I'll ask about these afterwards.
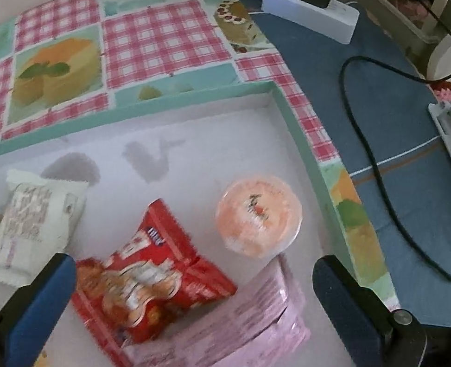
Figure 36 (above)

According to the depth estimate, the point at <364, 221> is 0.198 m from the camera.
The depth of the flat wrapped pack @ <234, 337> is 0.128 m.
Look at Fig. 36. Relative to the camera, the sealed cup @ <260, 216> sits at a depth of 0.156 m.
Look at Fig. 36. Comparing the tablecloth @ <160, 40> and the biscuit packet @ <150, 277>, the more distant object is the tablecloth.
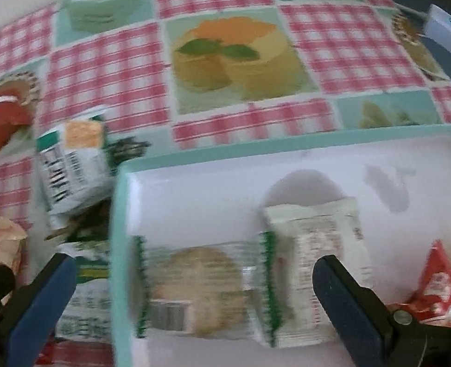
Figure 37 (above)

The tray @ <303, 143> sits 0.174 m from the camera.
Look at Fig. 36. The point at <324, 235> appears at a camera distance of 0.184 m.
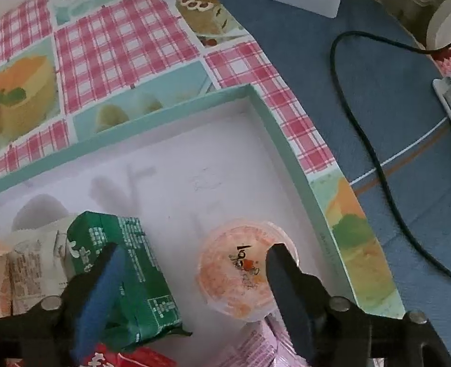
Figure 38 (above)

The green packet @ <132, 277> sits 0.132 m from the camera.
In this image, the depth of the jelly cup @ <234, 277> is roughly 0.129 m.
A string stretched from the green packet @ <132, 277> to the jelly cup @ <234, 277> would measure 0.051 m.
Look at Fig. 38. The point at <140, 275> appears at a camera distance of 0.138 m.
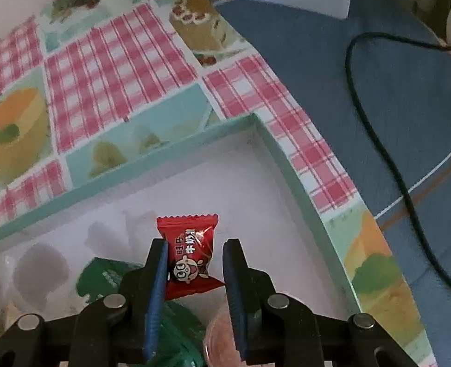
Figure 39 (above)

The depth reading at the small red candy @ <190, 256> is 0.124 m.
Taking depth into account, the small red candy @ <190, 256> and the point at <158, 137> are 0.094 m apart.
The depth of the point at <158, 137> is 0.187 m.
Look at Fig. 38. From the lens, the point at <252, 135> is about 0.192 m away.
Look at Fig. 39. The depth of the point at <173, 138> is 0.185 m.
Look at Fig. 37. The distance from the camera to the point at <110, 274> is 0.139 m.
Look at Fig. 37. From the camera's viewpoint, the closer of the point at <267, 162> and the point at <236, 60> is the point at <267, 162>.
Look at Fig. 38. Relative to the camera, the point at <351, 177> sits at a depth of 0.186 m.
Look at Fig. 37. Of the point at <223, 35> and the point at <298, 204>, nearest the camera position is the point at <298, 204>.
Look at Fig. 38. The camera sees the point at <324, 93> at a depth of 0.207 m.
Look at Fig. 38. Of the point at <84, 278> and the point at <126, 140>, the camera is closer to the point at <84, 278>.
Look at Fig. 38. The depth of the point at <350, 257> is 0.168 m.
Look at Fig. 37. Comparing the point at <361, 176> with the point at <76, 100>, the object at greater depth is the point at <76, 100>.
